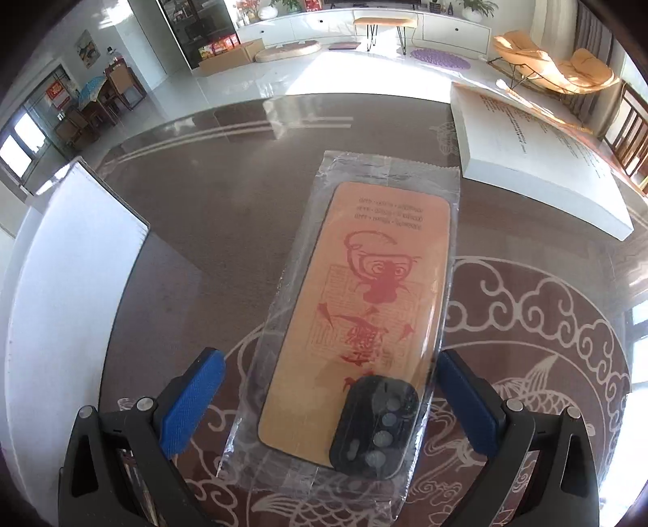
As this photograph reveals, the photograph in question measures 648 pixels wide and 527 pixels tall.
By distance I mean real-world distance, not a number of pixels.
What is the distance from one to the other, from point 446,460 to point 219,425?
12.8cm

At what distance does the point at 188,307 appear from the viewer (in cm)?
14.9

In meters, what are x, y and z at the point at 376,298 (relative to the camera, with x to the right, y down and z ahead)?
(0.024, 0.010, 0.120)

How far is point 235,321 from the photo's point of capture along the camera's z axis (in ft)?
0.461

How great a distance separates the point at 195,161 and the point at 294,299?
19.7 centimetres

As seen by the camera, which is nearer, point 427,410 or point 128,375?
point 427,410

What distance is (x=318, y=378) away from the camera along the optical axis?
110mm

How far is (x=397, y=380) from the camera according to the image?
0.104 metres

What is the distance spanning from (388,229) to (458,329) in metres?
0.068

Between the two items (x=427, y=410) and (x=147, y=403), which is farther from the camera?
(x=427, y=410)

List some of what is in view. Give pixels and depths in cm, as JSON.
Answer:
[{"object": "plastic-wrapped orange phone case", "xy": [357, 324], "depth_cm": 11.7}]

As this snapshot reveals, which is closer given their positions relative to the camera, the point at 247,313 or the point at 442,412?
the point at 442,412

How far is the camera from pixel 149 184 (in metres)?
0.217

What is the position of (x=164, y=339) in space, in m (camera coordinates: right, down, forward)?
(-0.113, 0.043, 0.142)

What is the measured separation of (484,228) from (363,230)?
0.278 ft

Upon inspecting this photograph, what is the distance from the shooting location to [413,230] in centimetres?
13.1

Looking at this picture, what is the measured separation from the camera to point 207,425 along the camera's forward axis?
118 mm

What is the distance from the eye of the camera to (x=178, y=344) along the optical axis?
0.140 metres
